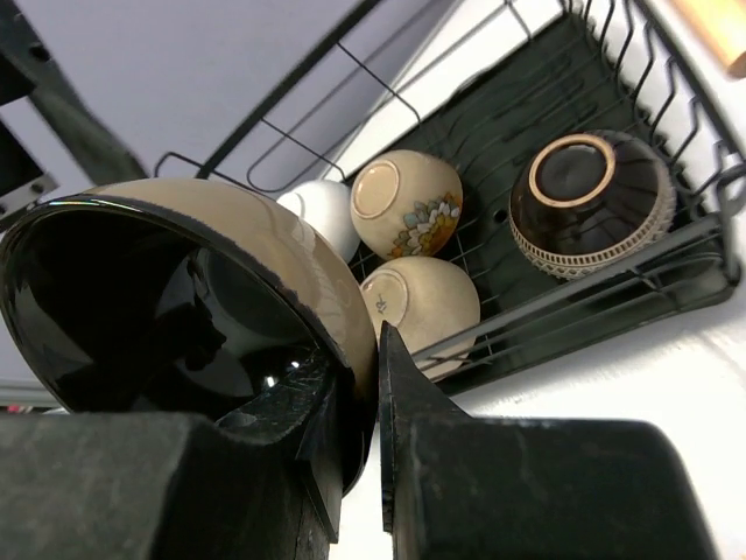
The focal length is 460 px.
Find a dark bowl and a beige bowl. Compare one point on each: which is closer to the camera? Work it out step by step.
Dark bowl: at (595, 198), depth ~ 28.9 cm
Beige bowl: at (408, 195), depth ~ 41.1 cm
Compare the depths: 28.9 < 41.1
Closer to the camera: dark bowl
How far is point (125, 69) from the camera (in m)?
0.538
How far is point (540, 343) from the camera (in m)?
0.383
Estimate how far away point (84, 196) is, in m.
0.101
